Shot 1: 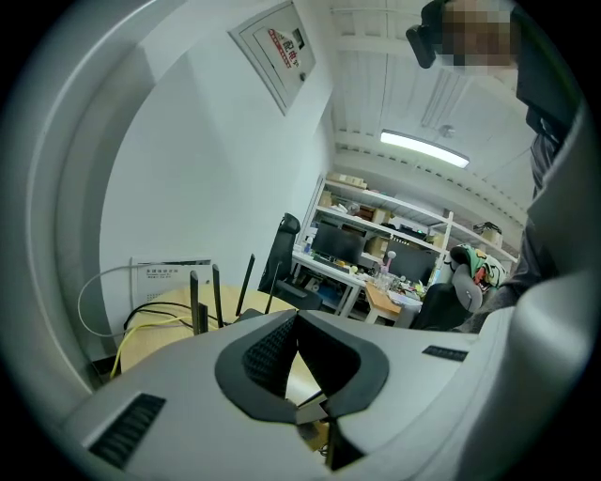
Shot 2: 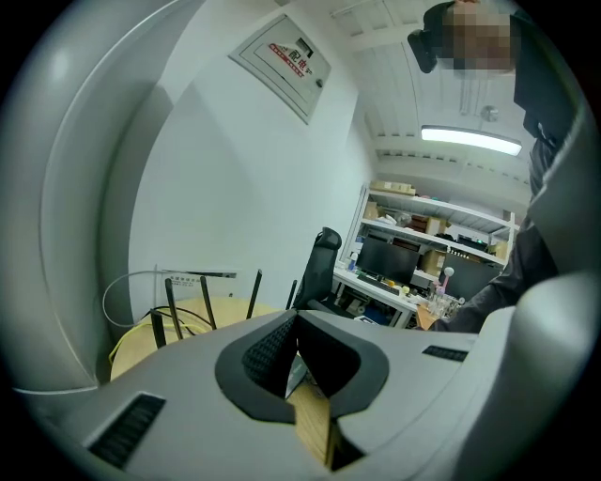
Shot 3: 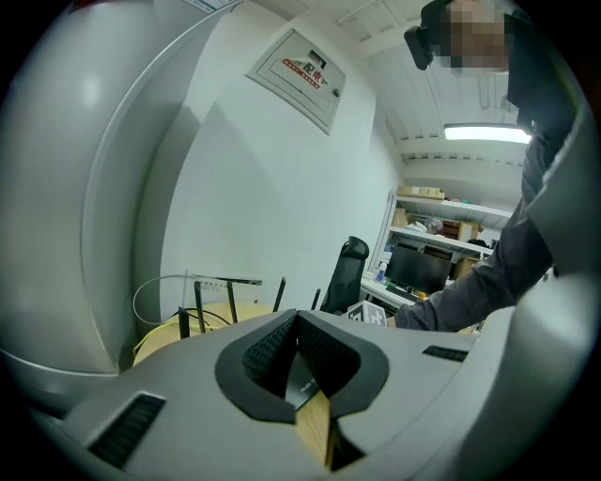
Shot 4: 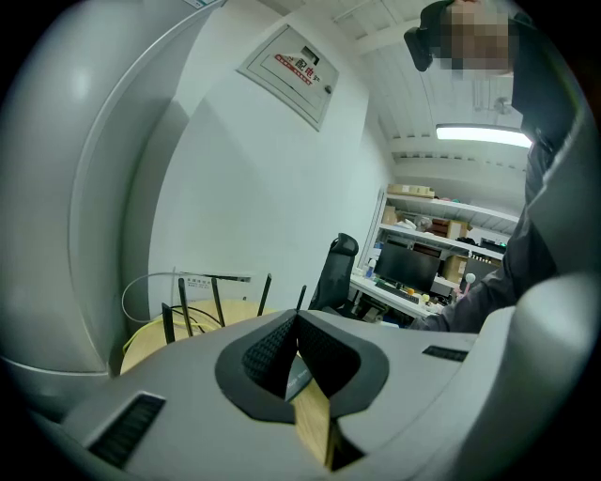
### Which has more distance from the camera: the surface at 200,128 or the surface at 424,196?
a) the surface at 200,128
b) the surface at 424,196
b

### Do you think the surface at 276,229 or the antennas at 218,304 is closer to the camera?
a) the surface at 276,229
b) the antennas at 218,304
b

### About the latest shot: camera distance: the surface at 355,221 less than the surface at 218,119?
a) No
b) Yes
a

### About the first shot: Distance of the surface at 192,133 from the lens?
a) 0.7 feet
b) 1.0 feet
b

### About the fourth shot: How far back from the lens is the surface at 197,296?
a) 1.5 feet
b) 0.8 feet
a

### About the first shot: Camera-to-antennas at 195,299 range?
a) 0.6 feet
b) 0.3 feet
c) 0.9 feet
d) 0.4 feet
a

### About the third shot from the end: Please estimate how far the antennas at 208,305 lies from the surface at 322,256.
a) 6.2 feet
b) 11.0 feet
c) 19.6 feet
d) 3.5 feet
d

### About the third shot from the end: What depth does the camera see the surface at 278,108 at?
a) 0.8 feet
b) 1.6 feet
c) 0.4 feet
b

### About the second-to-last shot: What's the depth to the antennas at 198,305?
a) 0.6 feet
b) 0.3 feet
a

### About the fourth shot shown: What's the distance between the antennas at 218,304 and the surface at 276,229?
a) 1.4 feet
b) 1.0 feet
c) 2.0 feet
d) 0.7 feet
a

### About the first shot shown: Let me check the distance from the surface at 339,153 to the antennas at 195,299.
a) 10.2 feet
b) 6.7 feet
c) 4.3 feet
a

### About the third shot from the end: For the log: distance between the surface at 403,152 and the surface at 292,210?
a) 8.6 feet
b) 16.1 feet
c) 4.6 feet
a

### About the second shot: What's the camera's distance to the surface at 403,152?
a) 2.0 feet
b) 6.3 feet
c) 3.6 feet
b

